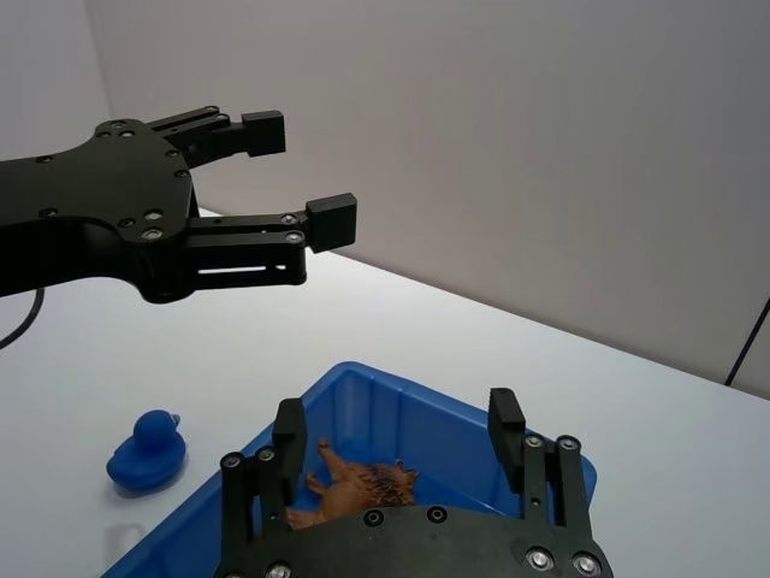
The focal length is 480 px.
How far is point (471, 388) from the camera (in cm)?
42.7
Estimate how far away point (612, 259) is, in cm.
45.8
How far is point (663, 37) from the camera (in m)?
0.369
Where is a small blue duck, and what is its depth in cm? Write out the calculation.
Position in the image: (146, 450)
Opposite edges: (128, 438), (178, 474)
Size in pixels = √((178 - 128)² + (474 - 438)²) = 62 px
Actual size ≈ 4.3 cm
Distance = focal length × actual size / size in pixels = 480 × 4.3 / 62 = 33.3 cm
